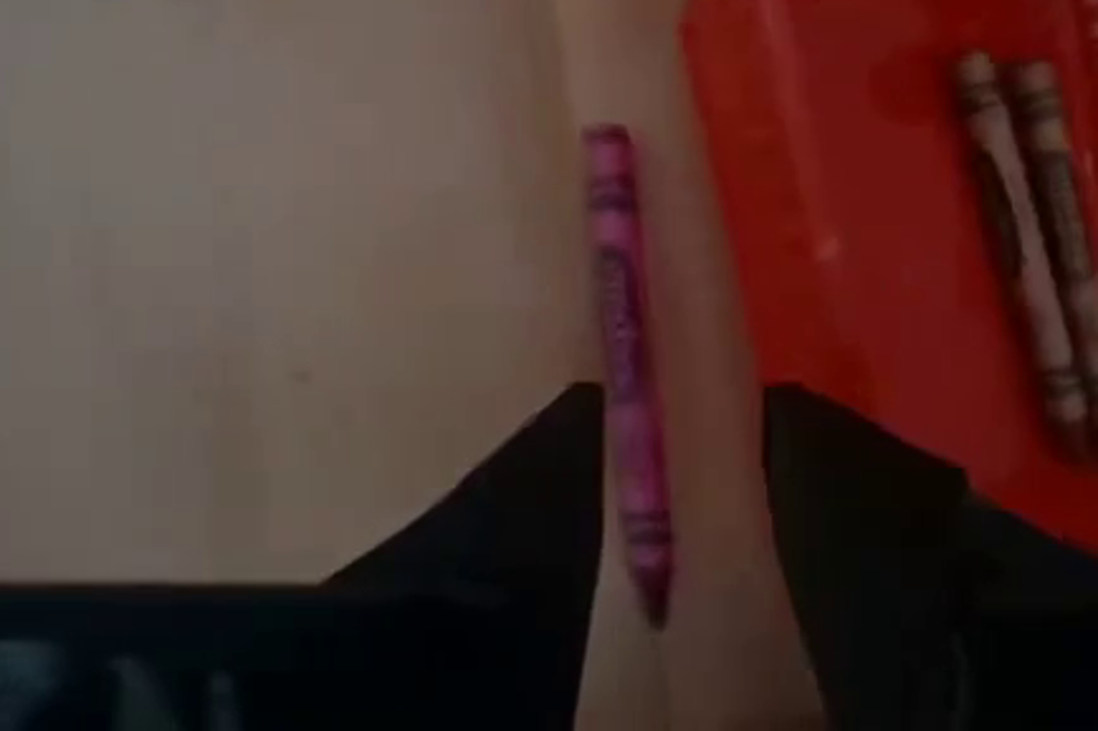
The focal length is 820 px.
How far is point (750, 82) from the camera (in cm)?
12.3
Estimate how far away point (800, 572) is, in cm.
9.4
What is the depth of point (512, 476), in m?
0.076
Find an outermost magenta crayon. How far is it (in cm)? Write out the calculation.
Position in the image: (608, 145)
Edges: (605, 124), (653, 626)
Size in the image = √((653 − 605)² + (626 − 124)²) = 504 px
Real size ≈ 9.7 cm
Distance from the camera = focal length × real size / size in the image = 820 × 9.7 / 504 = 15.8 cm
